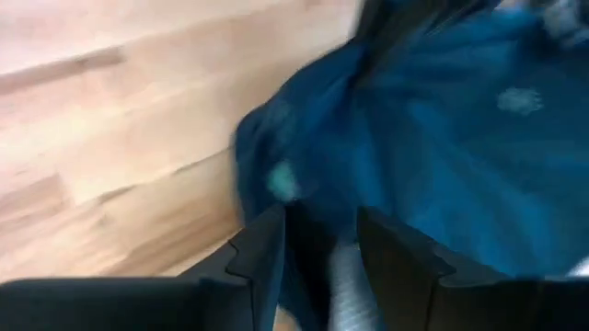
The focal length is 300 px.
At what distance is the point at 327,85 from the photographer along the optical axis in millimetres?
164

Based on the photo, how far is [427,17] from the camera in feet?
0.460

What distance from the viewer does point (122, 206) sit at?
195 mm

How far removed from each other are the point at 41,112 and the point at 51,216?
65 millimetres

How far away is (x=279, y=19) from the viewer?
0.807ft

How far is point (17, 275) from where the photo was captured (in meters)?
0.173

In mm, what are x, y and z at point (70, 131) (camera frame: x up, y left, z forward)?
(24, 144, 188)

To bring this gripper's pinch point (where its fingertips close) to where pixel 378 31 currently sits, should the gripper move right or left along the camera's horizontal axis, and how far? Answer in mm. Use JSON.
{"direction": "right", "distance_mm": 33}

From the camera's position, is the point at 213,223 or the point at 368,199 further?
the point at 213,223

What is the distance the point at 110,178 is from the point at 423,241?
19.5cm

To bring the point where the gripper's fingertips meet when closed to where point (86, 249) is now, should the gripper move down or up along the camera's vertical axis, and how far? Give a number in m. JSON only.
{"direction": "down", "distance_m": 0.032}

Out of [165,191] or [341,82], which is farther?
[165,191]

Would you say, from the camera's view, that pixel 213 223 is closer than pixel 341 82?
No

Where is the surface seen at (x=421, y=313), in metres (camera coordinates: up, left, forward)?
(-0.031, -0.027, 0.064)

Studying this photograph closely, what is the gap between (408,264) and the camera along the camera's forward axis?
68 mm

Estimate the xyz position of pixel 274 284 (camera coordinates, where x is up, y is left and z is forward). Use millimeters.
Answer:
(-32, 6, 81)

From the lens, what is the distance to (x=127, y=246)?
19.4 centimetres

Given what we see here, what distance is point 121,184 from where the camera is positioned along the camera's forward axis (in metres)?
0.196

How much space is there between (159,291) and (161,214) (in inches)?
7.31

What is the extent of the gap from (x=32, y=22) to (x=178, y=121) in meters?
0.104

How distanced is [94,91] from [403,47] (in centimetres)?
19.3

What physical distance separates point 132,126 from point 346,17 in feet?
0.664

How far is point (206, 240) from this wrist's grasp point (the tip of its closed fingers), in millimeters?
130

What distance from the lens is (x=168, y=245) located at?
202 mm

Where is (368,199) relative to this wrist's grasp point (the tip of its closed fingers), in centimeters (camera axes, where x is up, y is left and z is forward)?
(0.1, -3.1, 6.2)
